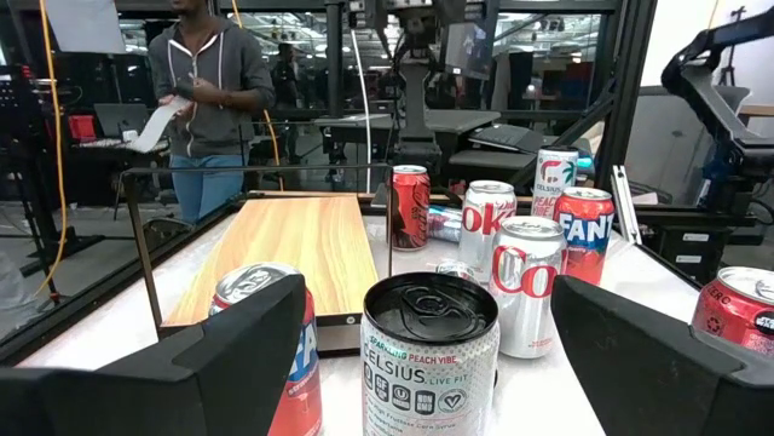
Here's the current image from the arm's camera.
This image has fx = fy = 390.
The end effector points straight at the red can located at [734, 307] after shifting 20.4 cm to the right and 7.6 cm down.
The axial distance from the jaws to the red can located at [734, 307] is 11.3 cm.
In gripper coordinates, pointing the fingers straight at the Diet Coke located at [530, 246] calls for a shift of 10.4 cm to the right and 7.2 cm down.
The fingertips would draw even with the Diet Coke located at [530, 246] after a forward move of 19.9 cm.
